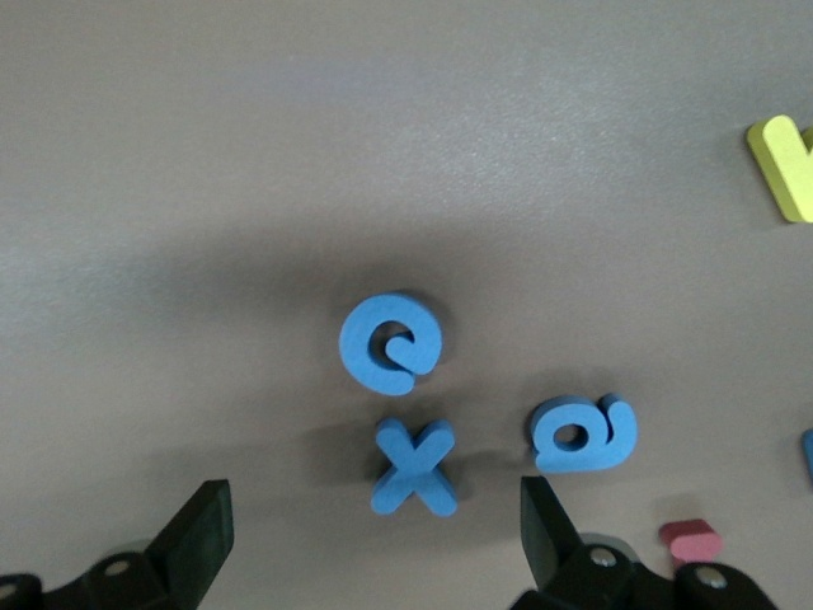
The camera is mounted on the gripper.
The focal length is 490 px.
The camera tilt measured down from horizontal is 80 deg.
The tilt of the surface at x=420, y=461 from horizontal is 1 deg.
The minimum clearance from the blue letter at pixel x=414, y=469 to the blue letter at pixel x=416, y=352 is 0.9 centimetres.
